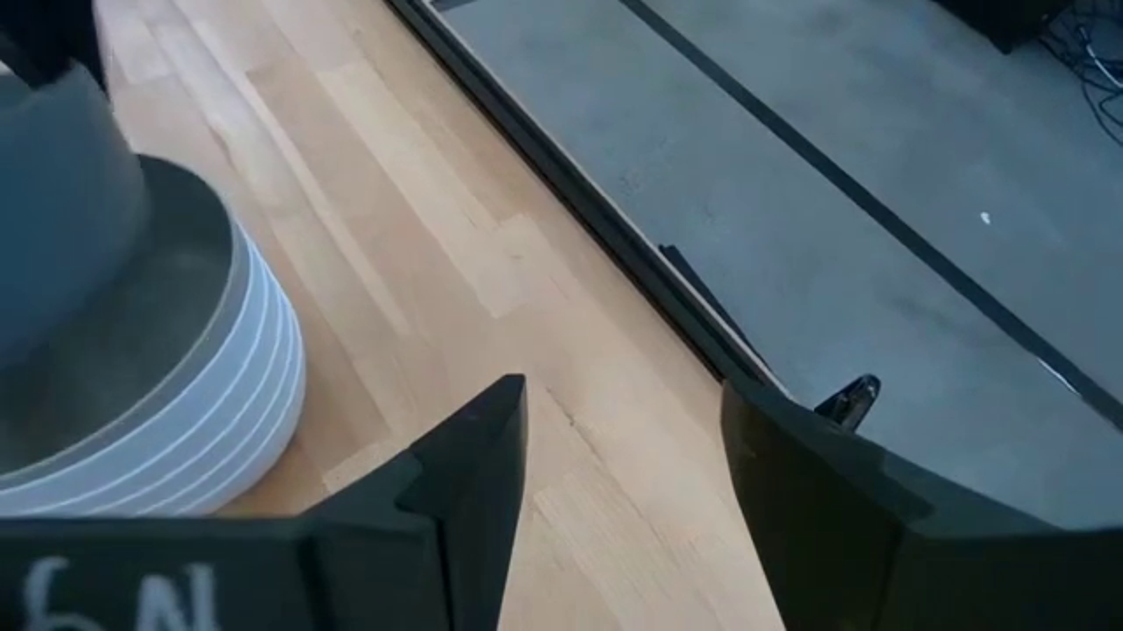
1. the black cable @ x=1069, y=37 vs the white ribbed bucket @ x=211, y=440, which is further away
the black cable
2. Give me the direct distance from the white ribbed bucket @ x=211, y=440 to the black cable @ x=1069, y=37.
about 3012 mm
